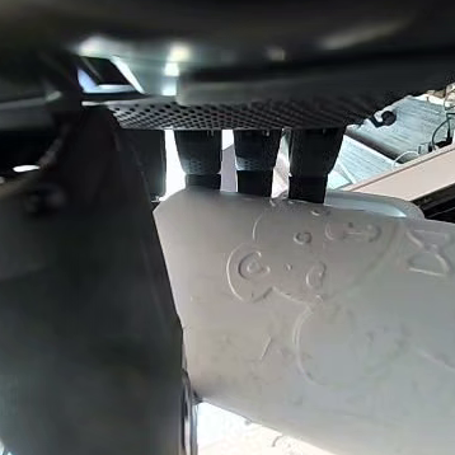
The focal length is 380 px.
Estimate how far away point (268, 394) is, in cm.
8.3
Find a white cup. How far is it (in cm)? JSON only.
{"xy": [385, 346], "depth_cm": 7.6}
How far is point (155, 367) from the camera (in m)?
0.062
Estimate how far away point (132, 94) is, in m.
0.068
